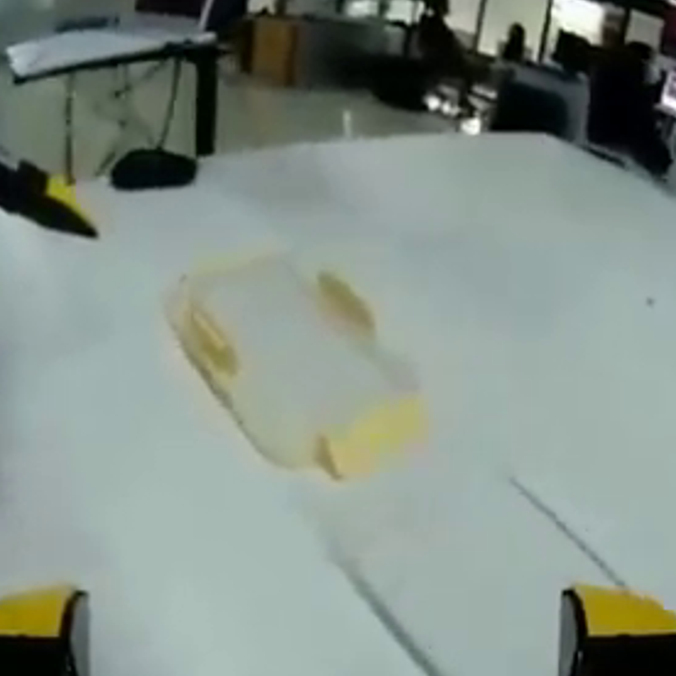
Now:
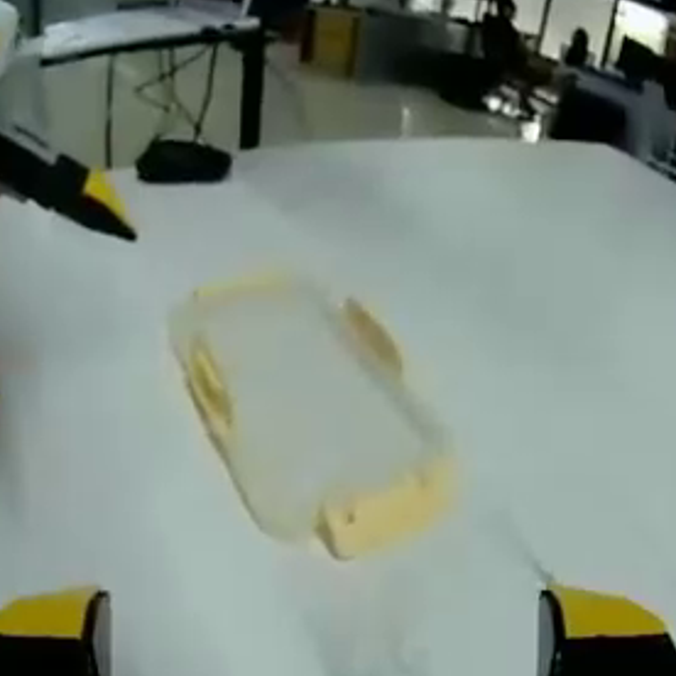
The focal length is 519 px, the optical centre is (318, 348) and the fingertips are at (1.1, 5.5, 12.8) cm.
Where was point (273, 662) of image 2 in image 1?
[290, 567]
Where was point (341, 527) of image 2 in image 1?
[338, 455]
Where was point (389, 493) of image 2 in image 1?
[374, 428]
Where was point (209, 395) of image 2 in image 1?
[212, 354]
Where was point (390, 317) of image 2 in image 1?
[362, 286]
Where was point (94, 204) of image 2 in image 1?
[59, 206]
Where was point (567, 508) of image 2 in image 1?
[532, 435]
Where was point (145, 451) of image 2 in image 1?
[156, 406]
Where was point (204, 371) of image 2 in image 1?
[206, 334]
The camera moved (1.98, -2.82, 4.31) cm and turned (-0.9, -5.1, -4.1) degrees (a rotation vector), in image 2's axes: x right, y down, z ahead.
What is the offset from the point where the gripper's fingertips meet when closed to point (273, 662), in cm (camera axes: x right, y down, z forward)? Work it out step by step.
In image 1: (290, 567)
Lens distortion: too large to triangulate
Depth ≈ 17.6 cm
Right of the camera ≈ -1.8 cm
Down from the camera ≈ 12.3 cm
From the fingertips = (right, down, depth) - fingertips = (-1.8, 12.3, 17.6) - (1.1, 5.5, 12.8) = (-2.9, 6.8, 4.8) cm
Is that point where the fingertips would close? no
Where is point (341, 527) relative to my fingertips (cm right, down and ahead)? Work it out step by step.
In image 1: (338, 455)
Lens distortion: too large to triangulate
Depth ≈ 21.8 cm
Right of the camera ≈ 1.0 cm
Down from the camera ≈ 7.9 cm
From the fingertips = (right, down, depth) - fingertips = (1.0, 7.9, 21.8) - (1.1, 5.5, 12.8) = (-0.1, 2.4, 9.0) cm
Is that point where the fingertips would close? no
